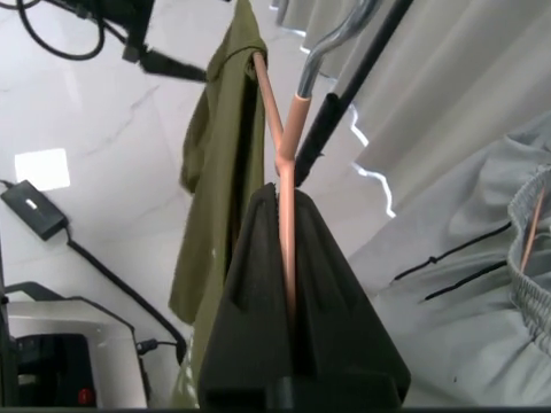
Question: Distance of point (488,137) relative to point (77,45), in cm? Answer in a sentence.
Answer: Point (77,45) and point (488,137) are 162.4 centimeters apart.

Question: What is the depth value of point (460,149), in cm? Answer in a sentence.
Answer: The distance between the lens and point (460,149) is 121.0 centimeters.

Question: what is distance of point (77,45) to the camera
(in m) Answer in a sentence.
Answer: From where the picture was taken, point (77,45) is about 1.562 meters away.

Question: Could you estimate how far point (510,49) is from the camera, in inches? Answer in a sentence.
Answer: Relative to the camera, point (510,49) sits at a depth of 39.9 inches.

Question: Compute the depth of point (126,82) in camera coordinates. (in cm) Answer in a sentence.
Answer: Relative to the camera, point (126,82) sits at a depth of 154.1 centimeters.

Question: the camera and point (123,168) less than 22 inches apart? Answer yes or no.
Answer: No

